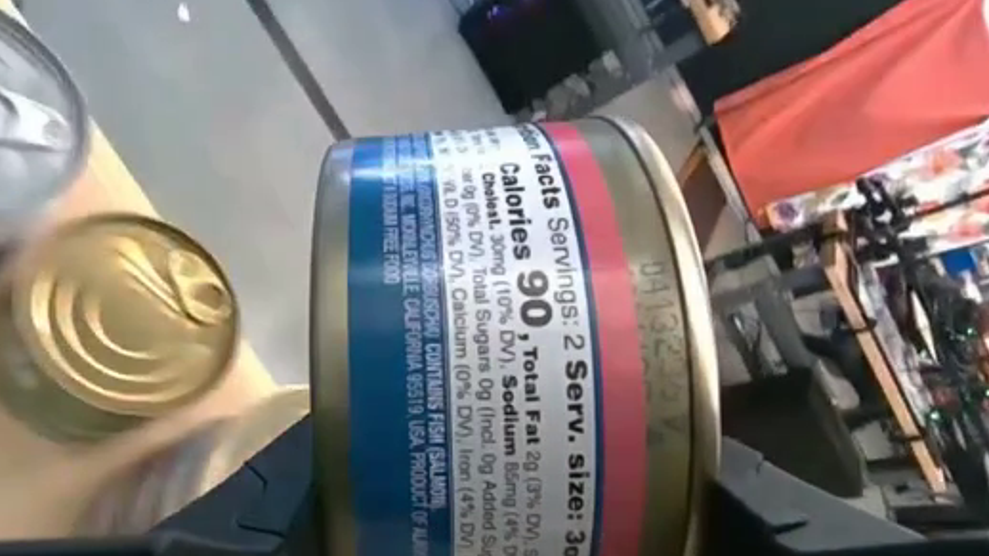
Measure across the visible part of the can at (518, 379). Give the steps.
Physical size ≈ 4.4 cm
Edges: (312, 379), (715, 379)
Size in pixels = 715 - 312 = 403 px
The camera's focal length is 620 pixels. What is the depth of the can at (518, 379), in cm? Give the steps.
Depth = focal length * physical size / size in pixels = 620 * 4.4 / 403 = 6.8 cm
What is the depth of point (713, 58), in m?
3.93
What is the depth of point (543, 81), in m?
2.59
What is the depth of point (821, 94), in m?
3.78
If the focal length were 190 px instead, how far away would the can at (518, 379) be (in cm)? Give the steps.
Depth = focal length * physical size / size in pixels = 190 * 4.4 / 403 = 2.1 cm
